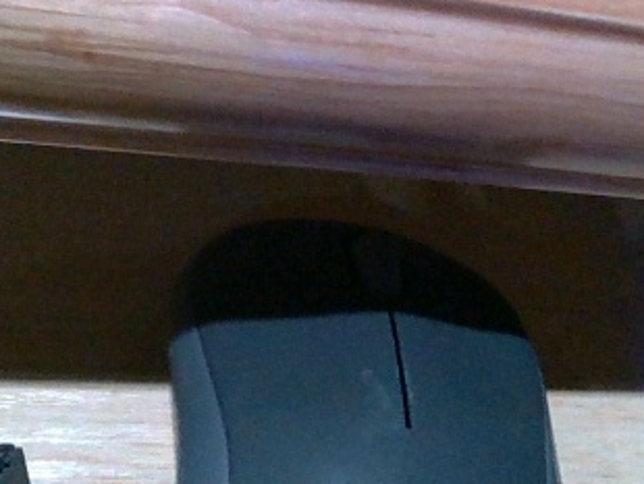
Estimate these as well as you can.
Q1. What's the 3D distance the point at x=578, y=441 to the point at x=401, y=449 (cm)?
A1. ~5.9 cm

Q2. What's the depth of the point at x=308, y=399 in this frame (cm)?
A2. ~10.5 cm

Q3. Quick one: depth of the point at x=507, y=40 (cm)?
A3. ~7.5 cm

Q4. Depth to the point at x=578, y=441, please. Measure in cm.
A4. ~14.8 cm

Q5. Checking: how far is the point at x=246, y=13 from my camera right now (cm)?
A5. ~6.9 cm

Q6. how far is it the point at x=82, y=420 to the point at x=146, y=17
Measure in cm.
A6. ~7.9 cm

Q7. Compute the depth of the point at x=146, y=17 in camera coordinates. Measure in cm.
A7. ~6.7 cm

